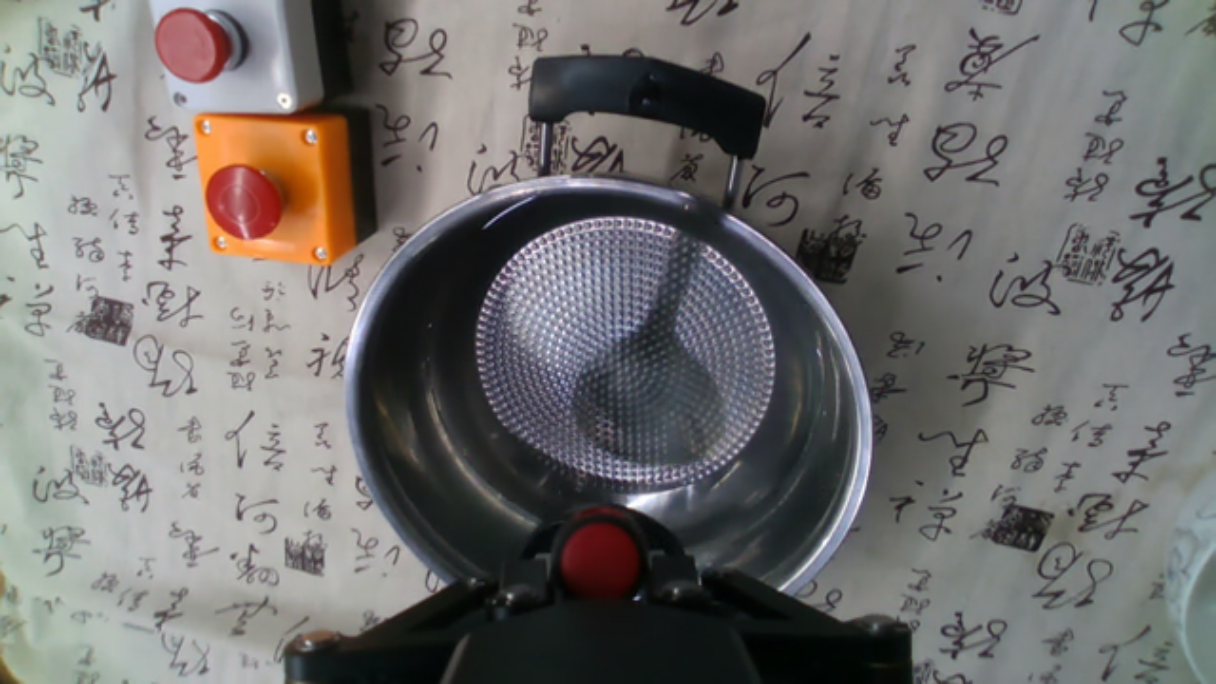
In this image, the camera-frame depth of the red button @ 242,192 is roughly 0.444 m.
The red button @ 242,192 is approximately 0.039 m in width.
